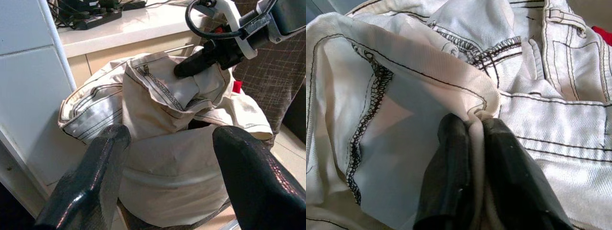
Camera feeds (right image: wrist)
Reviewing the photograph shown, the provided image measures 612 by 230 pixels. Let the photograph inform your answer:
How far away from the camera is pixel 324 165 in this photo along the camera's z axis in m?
0.14

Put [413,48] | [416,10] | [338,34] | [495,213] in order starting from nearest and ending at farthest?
[495,213], [413,48], [338,34], [416,10]

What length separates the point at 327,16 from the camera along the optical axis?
0.11 metres

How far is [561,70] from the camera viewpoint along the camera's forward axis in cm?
12.4

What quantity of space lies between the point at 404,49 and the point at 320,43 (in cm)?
6.7

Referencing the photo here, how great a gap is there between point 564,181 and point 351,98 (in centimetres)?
13.3

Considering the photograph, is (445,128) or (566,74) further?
(566,74)

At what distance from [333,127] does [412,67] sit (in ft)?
0.28

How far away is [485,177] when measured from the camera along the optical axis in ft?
0.23

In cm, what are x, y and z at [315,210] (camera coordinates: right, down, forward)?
(-9.2, 6.4, 12.6)

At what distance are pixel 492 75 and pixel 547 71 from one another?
41 millimetres

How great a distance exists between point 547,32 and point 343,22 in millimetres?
125

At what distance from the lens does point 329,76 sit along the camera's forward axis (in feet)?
0.42

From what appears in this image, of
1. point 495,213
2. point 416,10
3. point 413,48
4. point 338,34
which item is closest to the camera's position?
point 495,213

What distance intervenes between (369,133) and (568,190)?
111mm

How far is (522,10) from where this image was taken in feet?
0.47

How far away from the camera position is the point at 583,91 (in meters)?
0.12

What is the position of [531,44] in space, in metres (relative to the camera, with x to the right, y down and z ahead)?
(0.050, -0.045, 0.130)

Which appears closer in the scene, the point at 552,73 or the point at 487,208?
the point at 487,208

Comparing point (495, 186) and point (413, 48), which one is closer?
point (495, 186)

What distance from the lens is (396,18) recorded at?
0.418 ft

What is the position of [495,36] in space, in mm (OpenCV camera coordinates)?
(21, -41, 107)

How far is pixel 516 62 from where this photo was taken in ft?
0.36
